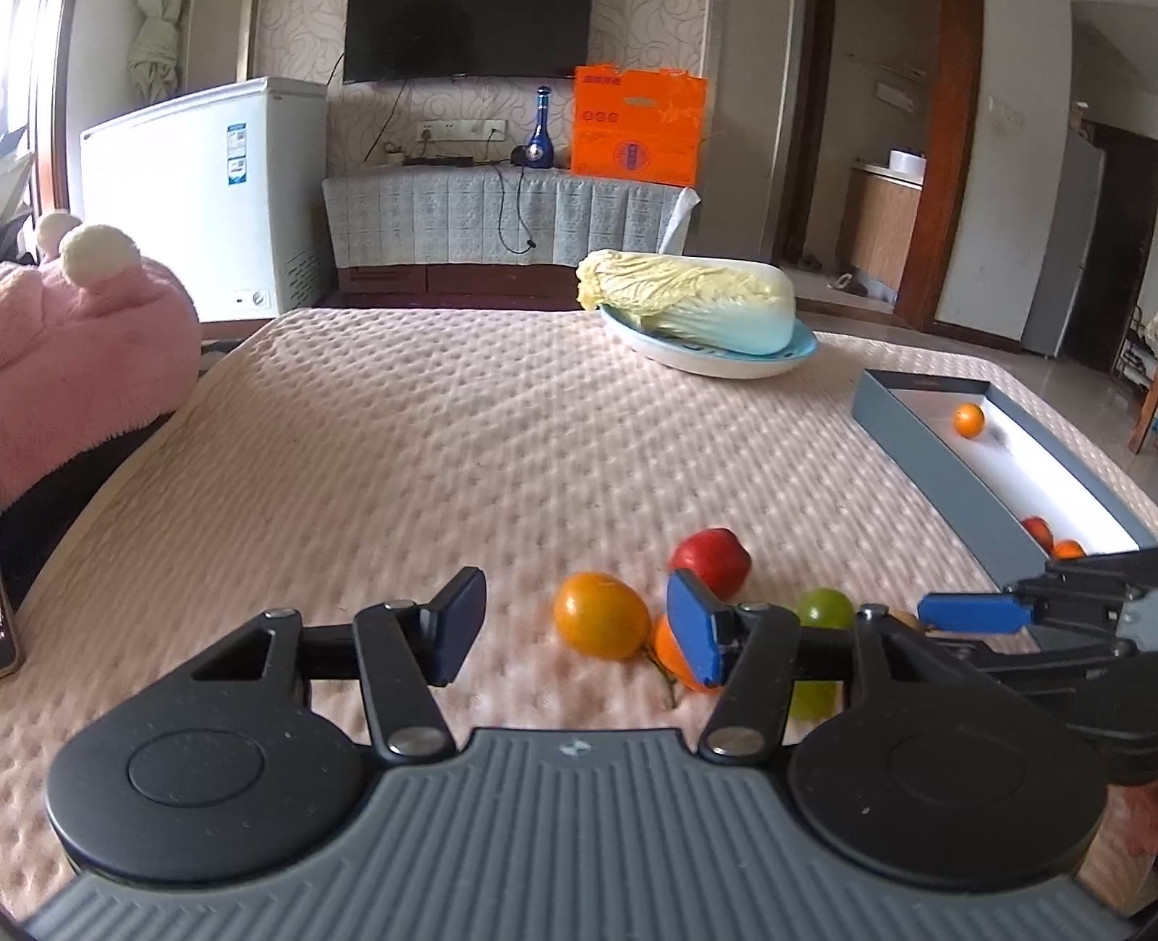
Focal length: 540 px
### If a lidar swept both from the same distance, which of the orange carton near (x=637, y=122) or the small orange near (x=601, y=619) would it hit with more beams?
the orange carton

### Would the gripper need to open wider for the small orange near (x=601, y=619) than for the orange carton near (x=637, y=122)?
no

